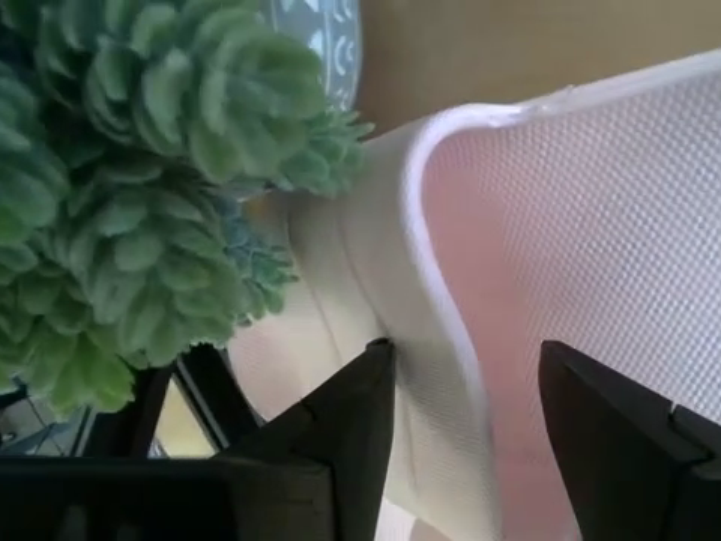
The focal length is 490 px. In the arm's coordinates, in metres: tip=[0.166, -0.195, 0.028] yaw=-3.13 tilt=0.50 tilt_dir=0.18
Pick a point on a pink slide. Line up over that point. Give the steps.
Pink slide: pixel (634, 217)
Going straight down, the gripper lands at: (496, 308)
Offset right in the picture ≈ 0.029 m
Offset up in the picture ≈ 0.029 m
Picture right, in the arm's axes = (cos(yaw), sin(yaw)) = (cos(-3.13), sin(-3.13)) = (-1.000, -0.012)
Picture up, in the arm's axes = (-sin(yaw), cos(yaw)) = (0.012, -1.000)
Move = offset right * picture right + offset up * picture up = 0.029 * (-1.000, -0.012) + 0.029 * (0.012, -1.000) = (-0.029, -0.029) m
Goal = tip + move = (0.166, -0.195) + (-0.029, -0.029) = (0.137, -0.224) m
Length of the move = sqrt((-0.029)^2 + (-0.029)^2) = 0.041 m
Lined up to begin with (within 0.02 m)? 0.041 >= 0.02, so no
